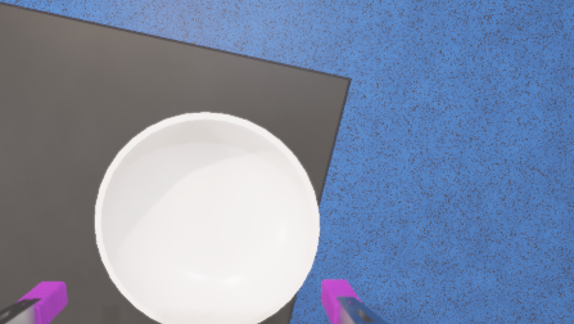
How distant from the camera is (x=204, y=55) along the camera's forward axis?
18.4 centimetres

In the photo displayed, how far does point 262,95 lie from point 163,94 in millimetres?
54

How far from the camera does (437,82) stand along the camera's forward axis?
86.6 cm

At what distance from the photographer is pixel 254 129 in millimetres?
159

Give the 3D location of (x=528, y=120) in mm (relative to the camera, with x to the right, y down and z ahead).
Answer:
(555, -94, 891)

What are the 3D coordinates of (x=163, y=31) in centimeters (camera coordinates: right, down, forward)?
(-29.6, -31.1, 79.7)

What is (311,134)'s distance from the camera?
191 millimetres

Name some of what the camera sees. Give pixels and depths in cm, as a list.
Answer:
- bowl (207, 223): 18.4 cm

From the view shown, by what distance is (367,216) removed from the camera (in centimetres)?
86.8

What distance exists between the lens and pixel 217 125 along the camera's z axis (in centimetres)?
16.5

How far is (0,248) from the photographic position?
0.177 meters

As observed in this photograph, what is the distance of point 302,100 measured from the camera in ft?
0.623
